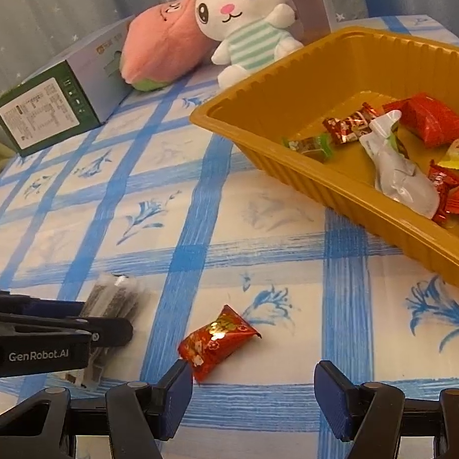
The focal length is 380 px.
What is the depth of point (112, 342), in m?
0.22
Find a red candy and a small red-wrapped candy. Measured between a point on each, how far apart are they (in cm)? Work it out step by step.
Red candy: pixel (434, 122), depth ≈ 25.1 cm
Small red-wrapped candy: pixel (213, 342), depth ≈ 20.9 cm
Difference in the image plane ≈ 23.0 cm
Depth difference = 25.1 − 20.9 = 4.2 cm
Distance = √(difference in the image plane² + depth difference²) = √(23.0² + 4.2²) = 23.4 cm
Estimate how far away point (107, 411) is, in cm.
8.0
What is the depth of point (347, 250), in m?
0.24
